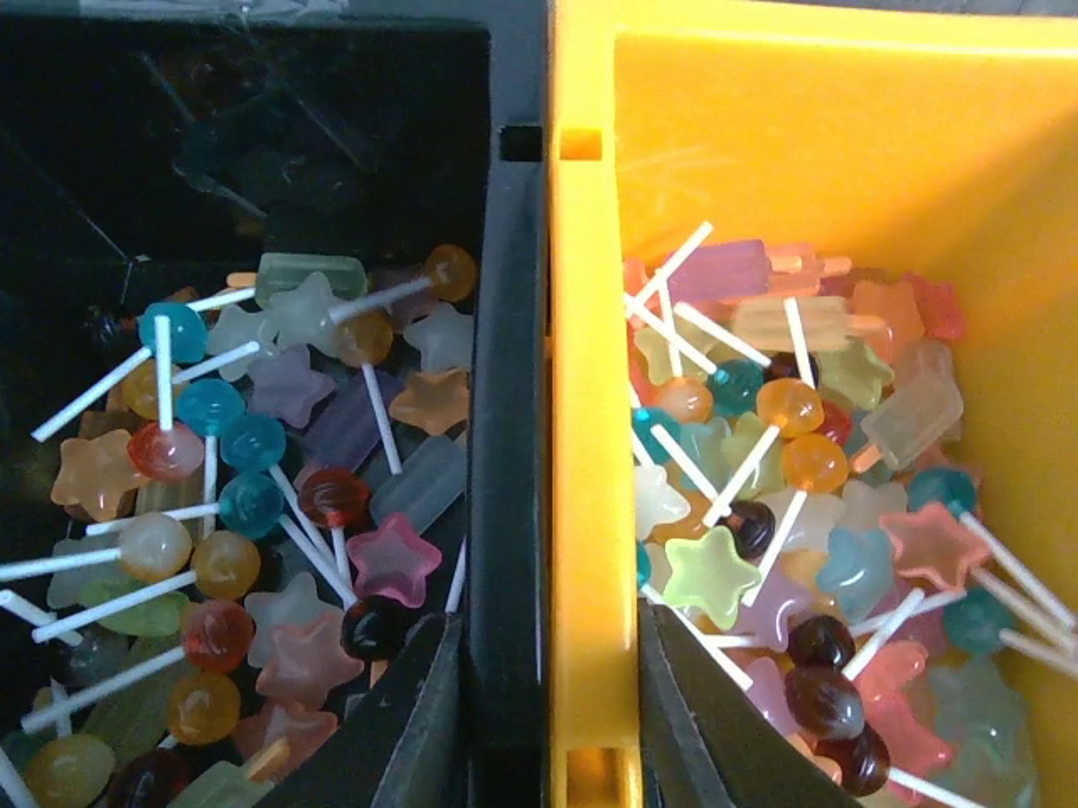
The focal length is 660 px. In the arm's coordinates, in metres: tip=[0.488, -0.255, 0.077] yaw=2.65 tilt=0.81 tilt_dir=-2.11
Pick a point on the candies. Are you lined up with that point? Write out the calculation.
Candies: at (792, 480)
Going straight down, the gripper lands at: (550, 650)
Error right in the image ~ 0.057 m
Error up in the image ~ 0.037 m
Image right, in the arm's axes = (cos(yaw), sin(yaw)) = (cos(2.65), sin(2.65)) = (-0.882, 0.472)
Image up, in the arm's axes = (-sin(yaw), cos(yaw)) = (-0.472, -0.882)
Move = error right * image right + error up * image up = 0.057 * (-0.882, 0.472) + 0.037 * (-0.472, -0.882) = (-0.068, -0.006) m
Goal = tip + move = (0.488, -0.255) + (-0.068, -0.006) = (0.420, -0.261) m
Length of the move = sqrt((-0.068)**2 + (-0.006)**2) = 0.068 m
Lined up (within 0.02 m)? 0.068 >= 0.02, so no
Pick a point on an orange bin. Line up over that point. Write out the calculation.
Orange bin: at (581, 388)
Going straight down, the gripper lands at: (550, 650)
Error right in the image ~ 0.004 m
Error up in the image ~ 0.033 m
Image right, in the arm's axes = (cos(yaw), sin(yaw)) = (cos(2.65), sin(2.65)) = (-0.882, 0.472)
Image up, in the arm's axes = (-sin(yaw), cos(yaw)) = (-0.472, -0.882)
Move = error right * image right + error up * image up = 0.004 * (-0.882, 0.472) + 0.033 * (-0.472, -0.882) = (-0.019, -0.027) m
Goal = tip + move = (0.488, -0.255) + (-0.019, -0.027) = (0.469, -0.282) m
Length of the move = sqrt((-0.019)**2 + (-0.027)**2) = 0.033 m
Lined up already (within 0.02 m)? 0.033 >= 0.02, so no
